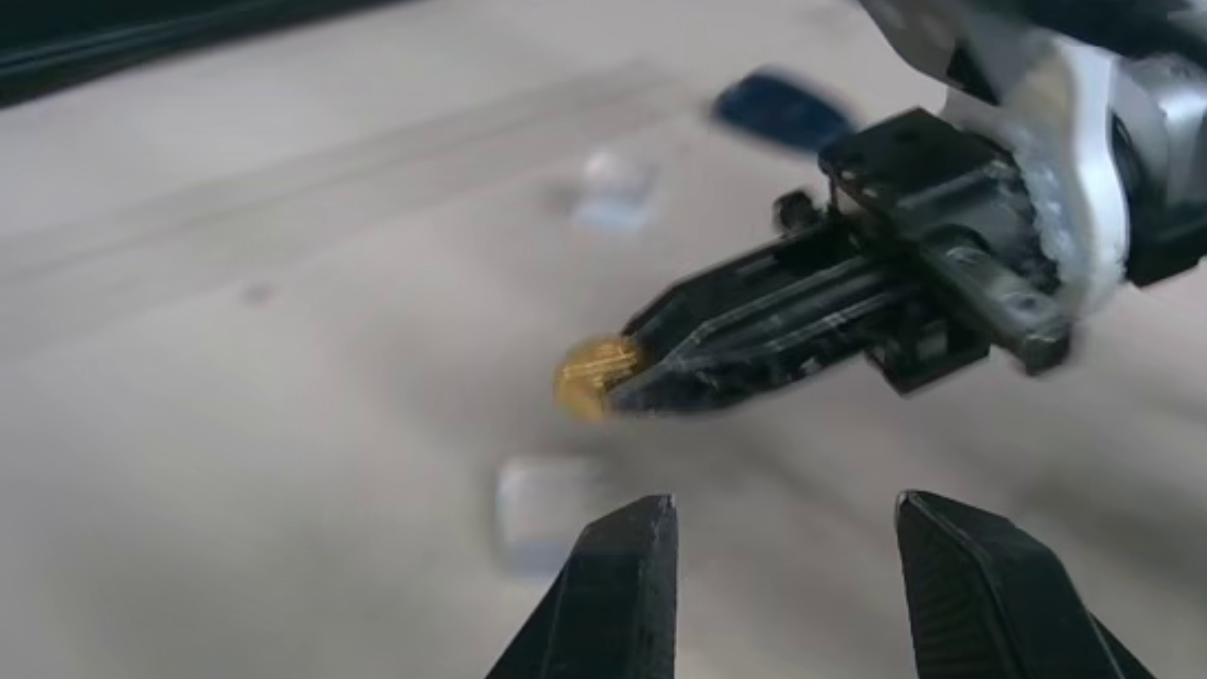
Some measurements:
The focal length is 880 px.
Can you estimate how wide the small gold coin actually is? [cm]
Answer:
I'd estimate 1.3 centimeters.
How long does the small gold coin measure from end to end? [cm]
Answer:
It comes to about 2.2 centimeters.
